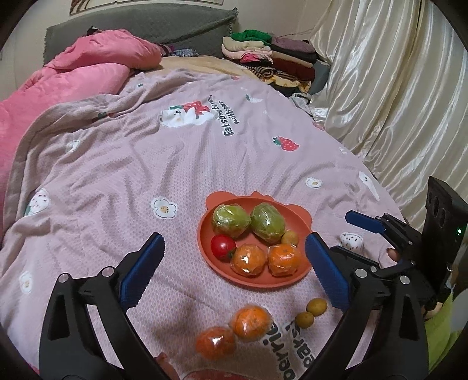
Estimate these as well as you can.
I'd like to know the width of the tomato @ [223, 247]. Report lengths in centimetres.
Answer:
Approximately 3.0 centimetres.
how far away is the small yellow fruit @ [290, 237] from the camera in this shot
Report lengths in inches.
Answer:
Looks like 8.8 inches.
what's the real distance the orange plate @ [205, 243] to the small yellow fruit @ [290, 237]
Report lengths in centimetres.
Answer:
~11.1 centimetres
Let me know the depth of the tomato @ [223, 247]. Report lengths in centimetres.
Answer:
It's about 19.9 centimetres away.
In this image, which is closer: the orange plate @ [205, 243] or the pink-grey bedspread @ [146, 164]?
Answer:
The orange plate is nearer.
